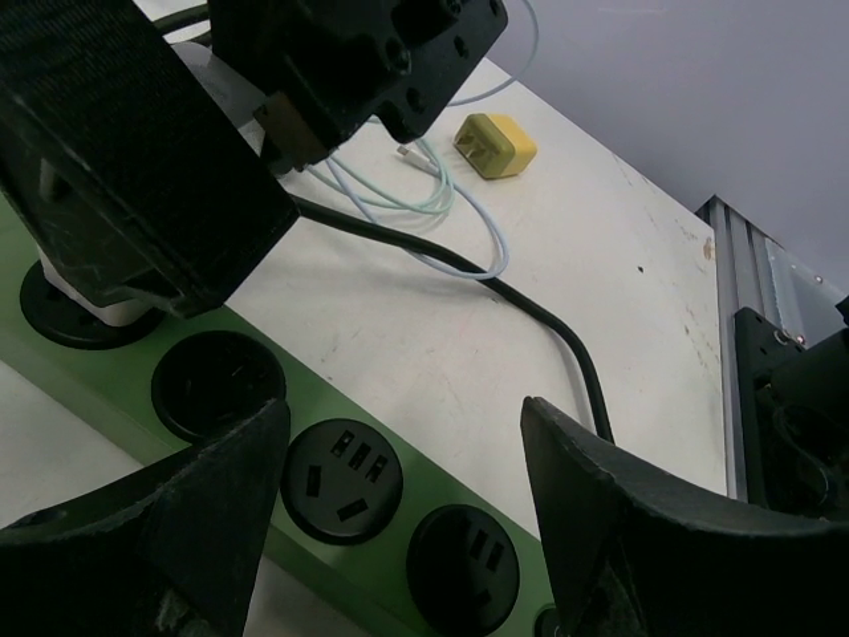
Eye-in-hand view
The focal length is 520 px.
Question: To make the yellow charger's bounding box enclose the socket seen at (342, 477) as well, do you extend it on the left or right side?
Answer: Left.

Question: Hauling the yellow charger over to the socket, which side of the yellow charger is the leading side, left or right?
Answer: Left.

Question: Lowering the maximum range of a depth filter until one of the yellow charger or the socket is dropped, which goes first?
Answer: The yellow charger.

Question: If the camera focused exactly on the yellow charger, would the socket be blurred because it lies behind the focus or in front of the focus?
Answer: In front of the focus.

